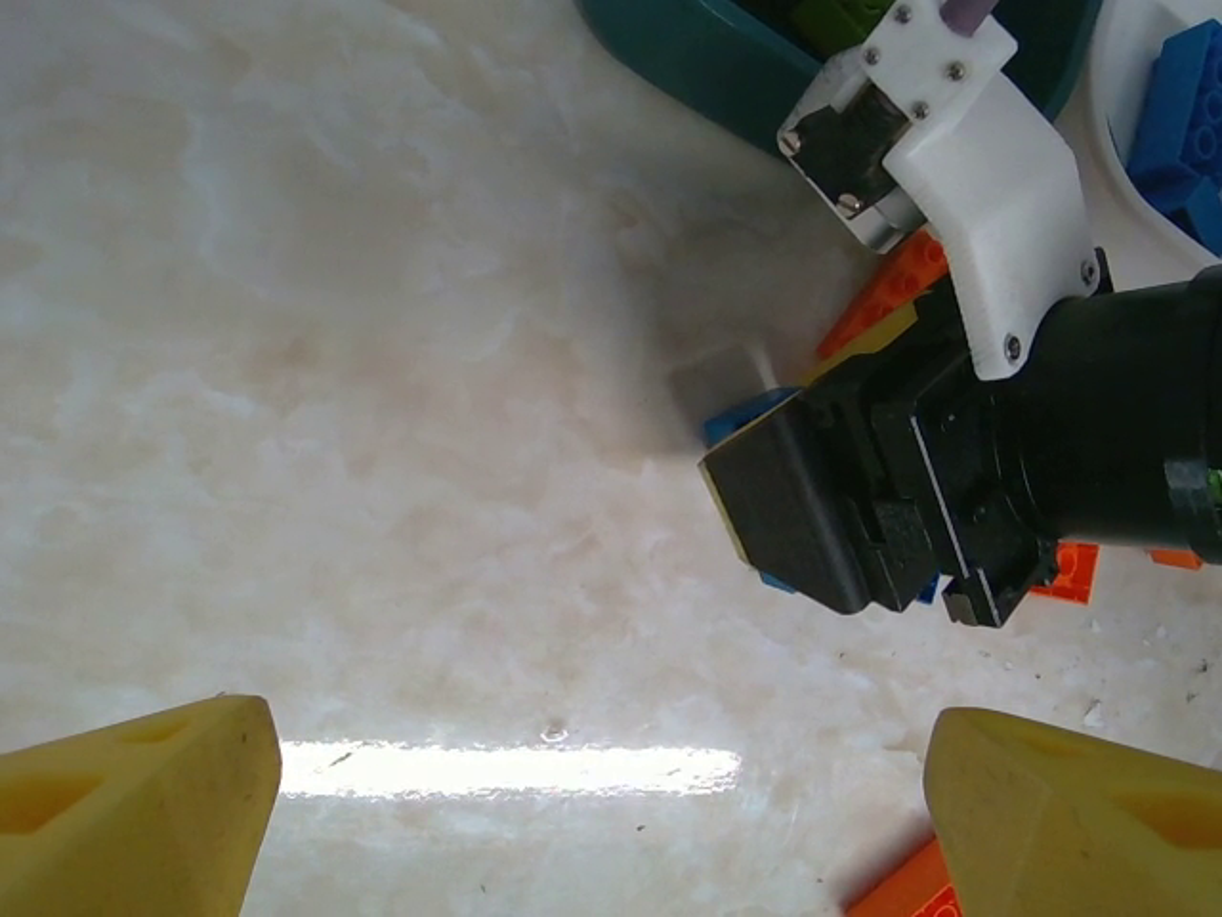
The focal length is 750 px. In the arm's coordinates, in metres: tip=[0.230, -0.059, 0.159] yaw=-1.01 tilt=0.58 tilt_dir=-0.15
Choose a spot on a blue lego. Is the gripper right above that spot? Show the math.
Blue lego: pixel (1177, 144)
Where the gripper would land: (414, 561)
Offset right in the image ≈ 0.313 m
Offset up in the image ≈ 0.165 m
Image right, in the arm's axes = (cos(yaw), sin(yaw)) = (cos(-1.01), sin(-1.01)) = (0.532, -0.847)
Image up, in the arm's axes = (-sin(yaw), cos(yaw)) = (0.847, 0.532)
Move = offset right × image right + offset up × image up = 0.313 × (0.532, -0.847) + 0.165 × (0.847, 0.532) = (0.306, -0.177) m
Goal = tip + move = (0.230, -0.059) + (0.306, -0.177) = (0.536, -0.236) m
Distance to move = √(0.306² + (-0.177)²) = 0.354 m
Lined up (within 0.02 m)? 0.354 ≥ 0.02, so no
